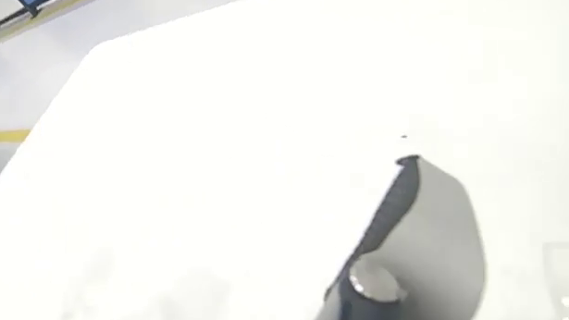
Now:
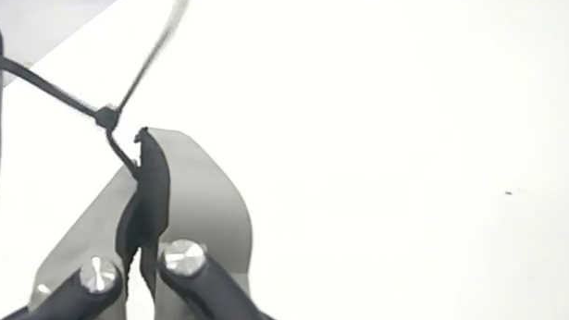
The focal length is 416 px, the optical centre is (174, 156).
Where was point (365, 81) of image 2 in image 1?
[283, 70]
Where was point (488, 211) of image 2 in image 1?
[387, 155]
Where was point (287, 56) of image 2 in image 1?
[220, 67]
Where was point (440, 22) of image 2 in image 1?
out of view
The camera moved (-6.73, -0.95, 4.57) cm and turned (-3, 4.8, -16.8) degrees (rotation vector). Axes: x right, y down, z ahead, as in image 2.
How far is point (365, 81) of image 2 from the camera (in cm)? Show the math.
In image 1: (283, 70)
Lens distortion: small
Without the rotation = (283, 70) rotated by (3, -4.8, 16.8) degrees = (271, 79)
Shift in x = 271 - 365 = -94 px
Pixels from centre = 271 - 174 = 97 px
Depth = (focal length × move right - pixels from centre × move ahead) / shift = (416 × (-6.73) - 97 × 4.57) / (-94) = (-2799.68 - 443.29) / (-94) = -3242.97 / (-94) = 34.5 cm
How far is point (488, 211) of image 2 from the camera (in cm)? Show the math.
In image 1: (387, 155)
Lens distortion: small
Without the rotation = (387, 155) rotated by (3, -4.8, 16.8) degrees = (340, 188)
Shift in x = 340 - 488 = -148 px
Pixels from centre = 340 - 174 = 166 px
Depth = (focal length × move right - pixels from centre × move ahead) / shift = (416 × (-6.73) - 166 × 4.57) / (-148) = (-2799.68 - 758.62) / (-148) = -3558.3 / (-148) = 24.0 cm
